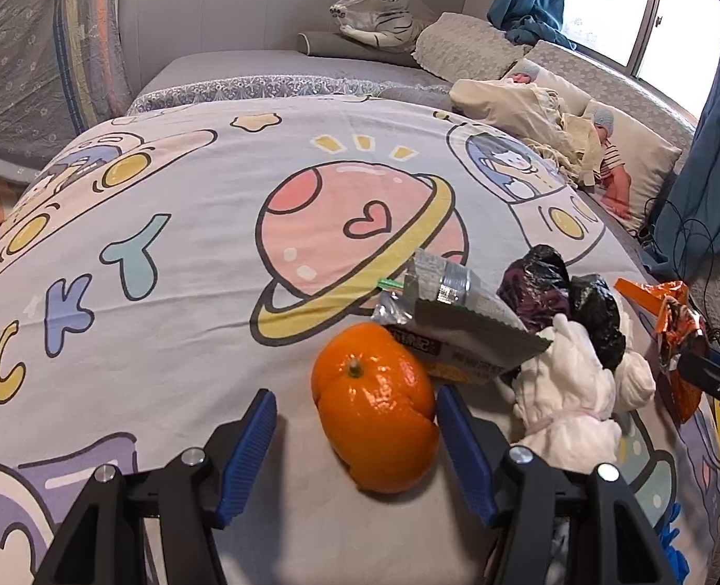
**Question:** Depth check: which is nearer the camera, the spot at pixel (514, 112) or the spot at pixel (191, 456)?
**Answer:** The spot at pixel (191, 456).

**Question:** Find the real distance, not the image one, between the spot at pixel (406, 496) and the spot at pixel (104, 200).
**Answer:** About 11.0 inches.

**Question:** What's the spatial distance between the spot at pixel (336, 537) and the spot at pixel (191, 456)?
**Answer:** About 2.5 inches.

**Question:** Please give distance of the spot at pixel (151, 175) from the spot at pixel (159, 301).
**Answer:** About 5.6 inches.

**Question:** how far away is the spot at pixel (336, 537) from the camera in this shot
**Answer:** About 3.6 inches.

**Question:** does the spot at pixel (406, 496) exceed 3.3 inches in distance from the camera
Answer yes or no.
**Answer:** Yes.

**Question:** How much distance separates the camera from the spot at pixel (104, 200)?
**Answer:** About 7.3 inches.

